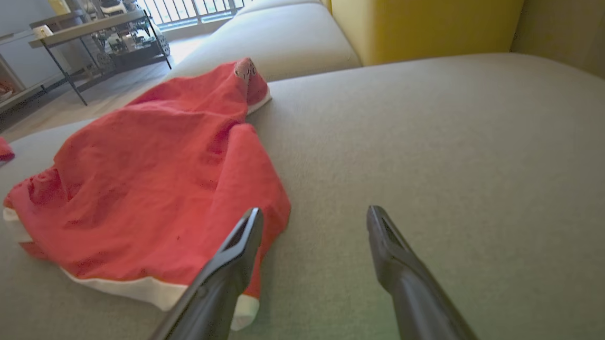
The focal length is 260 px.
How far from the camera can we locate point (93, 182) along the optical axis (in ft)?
0.708

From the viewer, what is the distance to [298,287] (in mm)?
165

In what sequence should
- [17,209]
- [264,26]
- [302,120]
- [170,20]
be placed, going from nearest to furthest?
[17,209] → [302,120] → [264,26] → [170,20]

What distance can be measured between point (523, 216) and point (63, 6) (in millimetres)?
3317

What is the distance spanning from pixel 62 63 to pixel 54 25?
30.0cm

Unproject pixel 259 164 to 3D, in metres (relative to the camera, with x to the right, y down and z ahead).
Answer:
(-0.031, -0.004, 0.191)

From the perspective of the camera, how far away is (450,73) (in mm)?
361

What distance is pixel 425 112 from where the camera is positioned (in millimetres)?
284

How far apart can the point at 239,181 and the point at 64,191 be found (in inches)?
6.76

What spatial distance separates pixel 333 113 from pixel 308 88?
0.096 meters

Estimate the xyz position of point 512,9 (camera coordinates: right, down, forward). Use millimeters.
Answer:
(411, -315, 480)

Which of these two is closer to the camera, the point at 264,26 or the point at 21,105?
the point at 264,26

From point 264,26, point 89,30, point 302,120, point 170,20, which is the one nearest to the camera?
point 302,120

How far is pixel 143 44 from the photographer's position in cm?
239.6

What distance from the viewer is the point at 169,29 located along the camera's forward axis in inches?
127.07

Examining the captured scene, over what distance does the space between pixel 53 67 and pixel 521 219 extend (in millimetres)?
2996

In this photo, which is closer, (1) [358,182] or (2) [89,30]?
(1) [358,182]

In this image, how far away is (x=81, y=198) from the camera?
211mm

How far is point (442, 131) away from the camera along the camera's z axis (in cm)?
25.2

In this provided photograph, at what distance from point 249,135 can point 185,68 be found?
659 millimetres

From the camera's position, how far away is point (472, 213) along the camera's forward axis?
0.583 ft

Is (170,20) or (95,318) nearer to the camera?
(95,318)

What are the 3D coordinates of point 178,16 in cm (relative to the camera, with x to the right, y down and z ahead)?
(-153.9, -191.1, 320.7)
